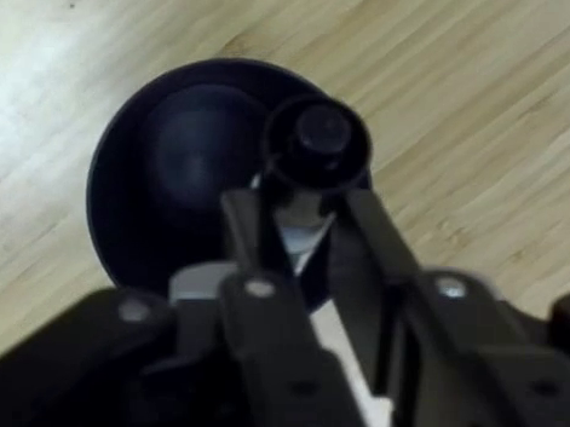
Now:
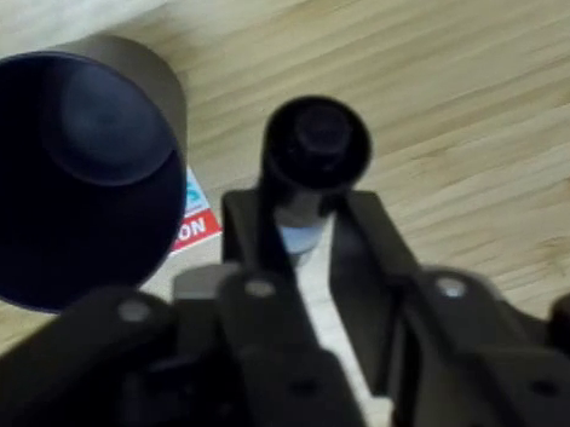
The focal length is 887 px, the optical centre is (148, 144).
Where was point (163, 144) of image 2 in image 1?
hidden
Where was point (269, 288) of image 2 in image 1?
on the gripper
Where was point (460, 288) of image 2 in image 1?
on the gripper
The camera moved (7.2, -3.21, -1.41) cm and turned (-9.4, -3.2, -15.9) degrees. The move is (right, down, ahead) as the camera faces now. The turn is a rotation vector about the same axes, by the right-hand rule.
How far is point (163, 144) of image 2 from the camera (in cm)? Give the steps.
Match in image 1: hidden, so can't triangulate
Estimated depth ~ 38.9 cm
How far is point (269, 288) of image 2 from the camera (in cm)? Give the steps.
Match in image 1: it moves with the camera, so can't triangulate
Estimated depth ~ 12.7 cm
